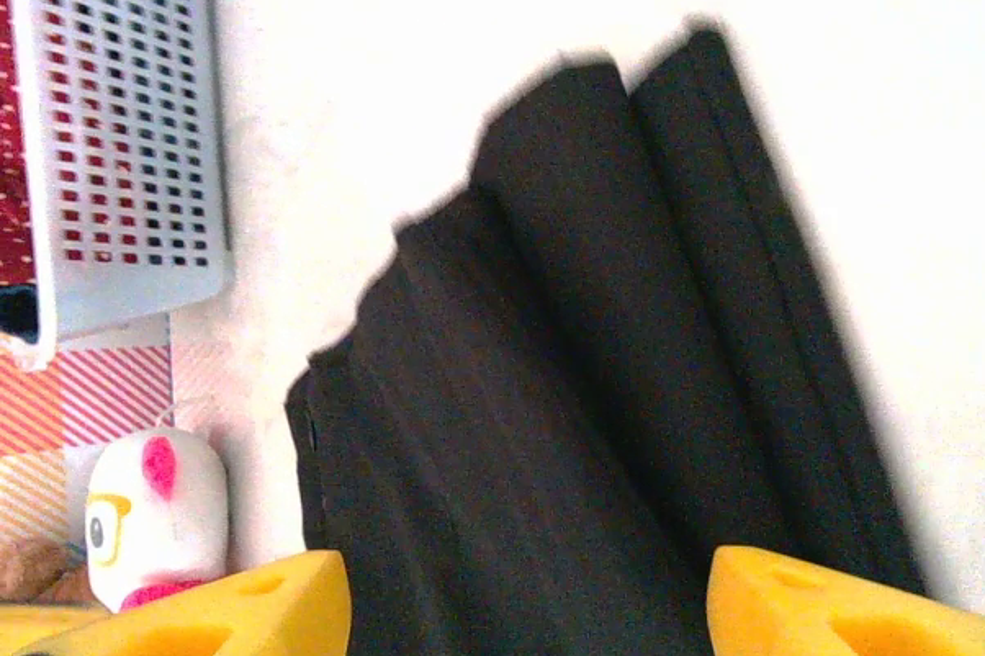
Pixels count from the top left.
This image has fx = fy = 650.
Query: Measured horizontally, which side edge of the photo is a shorter distance from the white basket @ x=110, y=18: left or right?
Result: Left
Query: If the camera panned right, would the white basket @ x=110, y=18's distance from the centre of the view grow?
Result: Yes
